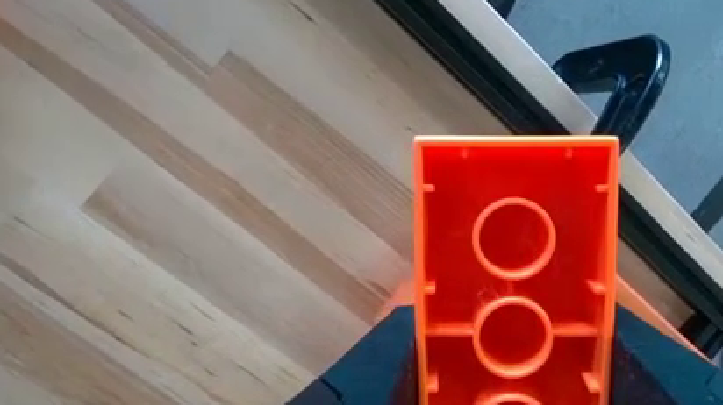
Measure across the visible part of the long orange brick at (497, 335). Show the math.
Actual span ≈ 3.1 cm
Edges: (416, 335), (613, 335)
Span in the image = 613 − 416 = 197 px
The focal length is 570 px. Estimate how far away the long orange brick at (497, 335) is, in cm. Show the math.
Depth = focal length × actual span ÷ span in the image = 570 × 3.1 ÷ 197 = 9.0 cm
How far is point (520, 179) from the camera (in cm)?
9.0
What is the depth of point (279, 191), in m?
0.318
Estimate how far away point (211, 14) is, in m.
0.294
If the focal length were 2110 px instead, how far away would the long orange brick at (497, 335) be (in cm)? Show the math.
Depth = focal length × actual span ÷ span in the image = 2110 × 3.1 ÷ 197 = 33.2 cm
